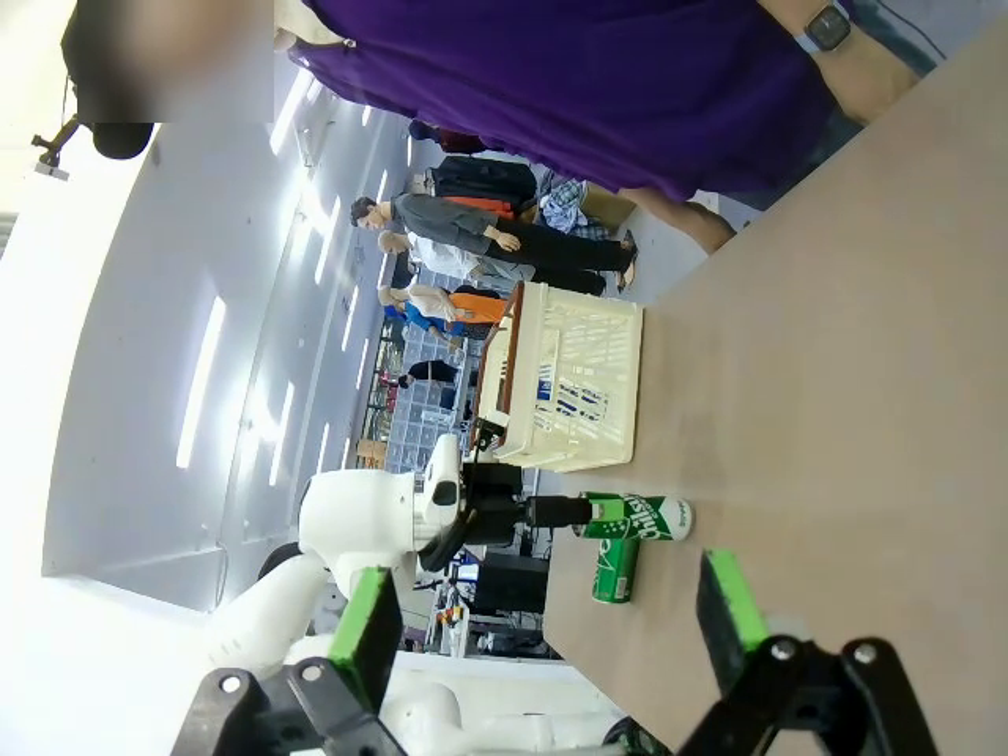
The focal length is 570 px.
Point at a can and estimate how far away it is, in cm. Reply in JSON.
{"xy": [618, 555], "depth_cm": 73.6}
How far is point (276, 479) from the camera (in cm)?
522.1
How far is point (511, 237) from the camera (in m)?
3.102
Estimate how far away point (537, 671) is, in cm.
207.1
